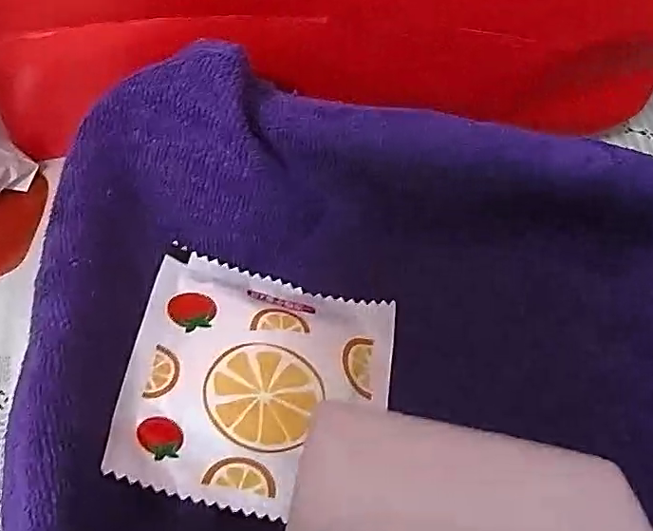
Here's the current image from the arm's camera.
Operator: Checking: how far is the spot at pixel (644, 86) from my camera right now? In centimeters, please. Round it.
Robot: 18 cm
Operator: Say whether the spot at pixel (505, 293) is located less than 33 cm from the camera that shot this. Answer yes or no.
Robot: yes
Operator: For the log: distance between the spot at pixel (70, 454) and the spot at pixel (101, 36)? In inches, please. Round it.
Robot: 4 in
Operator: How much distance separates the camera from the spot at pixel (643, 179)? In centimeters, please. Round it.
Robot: 17 cm
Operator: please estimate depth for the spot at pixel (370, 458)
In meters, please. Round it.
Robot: 0.07 m
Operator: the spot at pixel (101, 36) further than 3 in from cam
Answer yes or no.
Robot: yes
